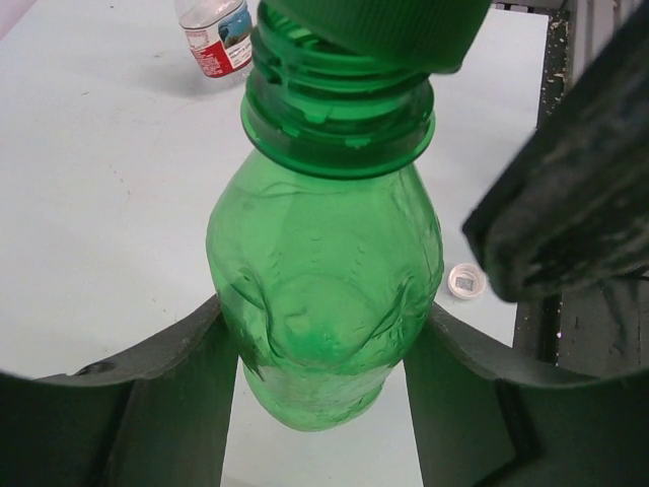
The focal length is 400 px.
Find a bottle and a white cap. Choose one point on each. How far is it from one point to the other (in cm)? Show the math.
Bottle: at (326, 242), depth ≈ 8.2 cm
White cap: at (467, 281), depth ≈ 34.7 cm
Offset across the image ≈ 12.7 cm
Depth offset = 34.7 - 8.2 = 26.5 cm
Distance = √(offset across the image² + depth offset²) = √(12.7² + 26.5²) = 29.4 cm
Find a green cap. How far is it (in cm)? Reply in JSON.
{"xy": [427, 36], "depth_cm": 5.5}
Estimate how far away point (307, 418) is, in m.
0.13
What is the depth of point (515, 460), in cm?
6.4
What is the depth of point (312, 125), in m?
0.07
